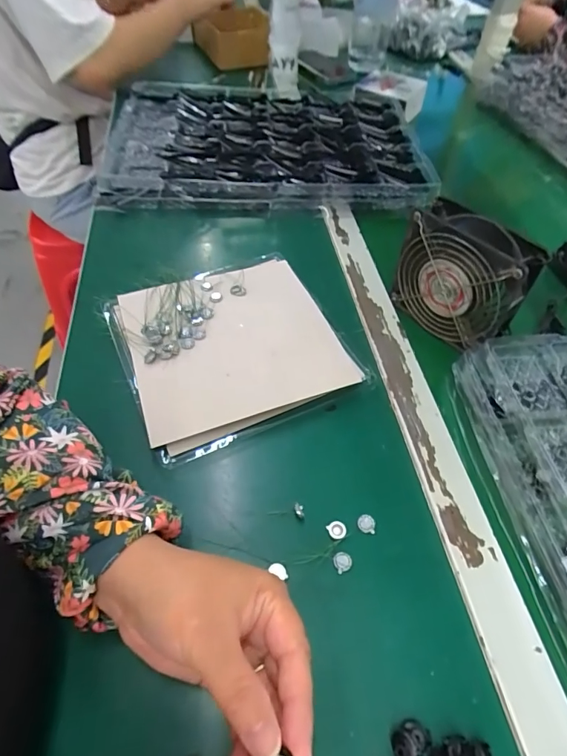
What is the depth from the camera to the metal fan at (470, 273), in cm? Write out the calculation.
Edge pixels: (403, 242), (518, 308)
Physical span across the view ~ 13.1 cm
Span in pixels = sqrt((518 - 403)**2 + (308 - 242)**2) = 133 px
Focal length ~ 420 px
Depth = focal length * physical span / span in pixels = 420 * 13.1 / 133 = 41.4 cm
